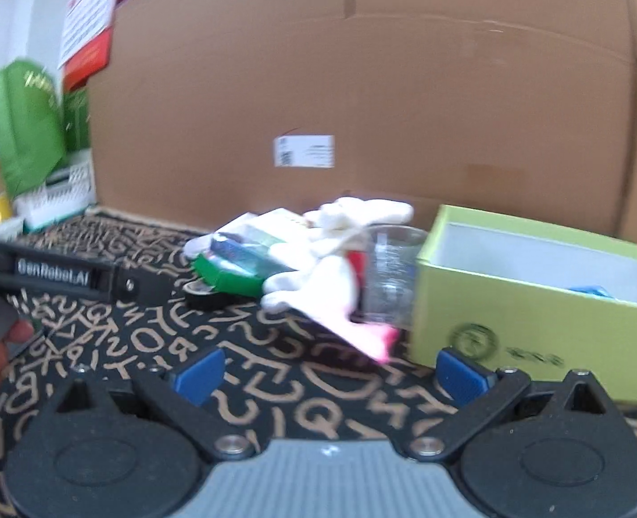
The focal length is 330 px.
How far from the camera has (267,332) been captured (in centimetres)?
27.7

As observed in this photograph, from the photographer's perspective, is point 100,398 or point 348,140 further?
point 348,140

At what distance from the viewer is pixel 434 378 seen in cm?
22.5

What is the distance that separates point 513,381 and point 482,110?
308 mm

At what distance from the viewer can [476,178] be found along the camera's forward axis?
1.056 feet

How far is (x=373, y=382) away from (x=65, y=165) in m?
0.902

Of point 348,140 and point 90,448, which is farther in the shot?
point 348,140

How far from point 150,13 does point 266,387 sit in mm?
628

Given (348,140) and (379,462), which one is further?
(348,140)

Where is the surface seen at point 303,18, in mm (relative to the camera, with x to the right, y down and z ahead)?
(-21, -291, 327)

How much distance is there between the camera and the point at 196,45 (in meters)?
0.404

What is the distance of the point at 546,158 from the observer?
0.277m

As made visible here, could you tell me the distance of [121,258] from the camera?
16.24 inches

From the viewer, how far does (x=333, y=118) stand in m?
0.366

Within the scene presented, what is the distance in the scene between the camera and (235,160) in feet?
1.476

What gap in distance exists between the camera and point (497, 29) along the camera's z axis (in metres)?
0.244

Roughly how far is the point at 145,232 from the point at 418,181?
429mm

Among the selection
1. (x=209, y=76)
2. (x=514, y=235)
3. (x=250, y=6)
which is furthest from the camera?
(x=209, y=76)

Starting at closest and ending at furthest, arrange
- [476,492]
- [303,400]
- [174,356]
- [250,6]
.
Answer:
[476,492]
[303,400]
[174,356]
[250,6]

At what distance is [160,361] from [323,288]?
0.143 meters

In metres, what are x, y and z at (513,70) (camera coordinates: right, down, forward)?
(0.195, -0.194, 0.257)

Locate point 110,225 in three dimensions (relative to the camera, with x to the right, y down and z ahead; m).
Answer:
(-0.389, -0.065, 0.535)

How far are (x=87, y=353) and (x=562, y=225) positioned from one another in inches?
19.14
